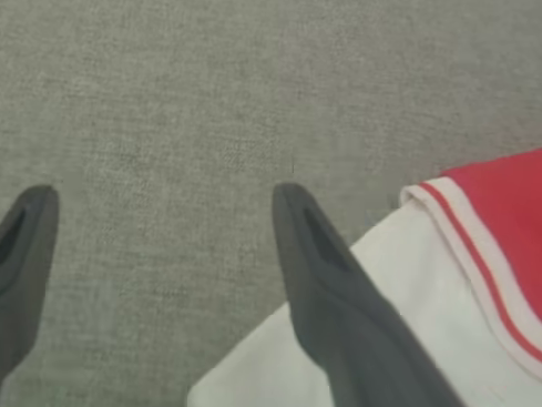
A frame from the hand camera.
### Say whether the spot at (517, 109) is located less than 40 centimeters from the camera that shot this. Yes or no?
Yes

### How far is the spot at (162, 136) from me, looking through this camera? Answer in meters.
0.187 meters

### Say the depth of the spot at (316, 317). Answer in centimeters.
8.5 centimeters

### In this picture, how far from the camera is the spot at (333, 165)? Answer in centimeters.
19.6 centimeters

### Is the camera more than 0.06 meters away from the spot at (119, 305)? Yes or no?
Yes

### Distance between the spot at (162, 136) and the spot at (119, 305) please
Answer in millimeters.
64 millimeters

